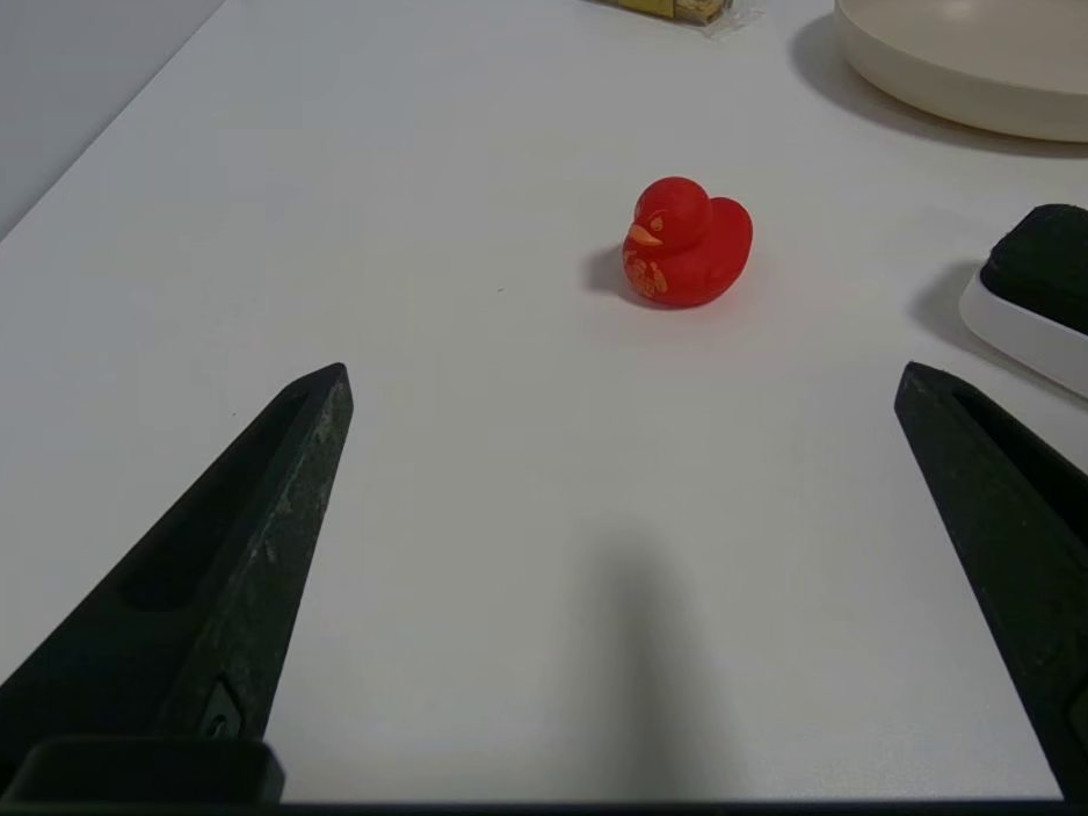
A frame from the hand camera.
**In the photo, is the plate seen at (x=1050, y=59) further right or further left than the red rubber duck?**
right

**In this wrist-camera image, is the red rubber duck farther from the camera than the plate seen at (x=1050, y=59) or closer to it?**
closer

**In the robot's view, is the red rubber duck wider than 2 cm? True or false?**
True.

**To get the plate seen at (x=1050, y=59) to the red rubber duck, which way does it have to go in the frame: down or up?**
down

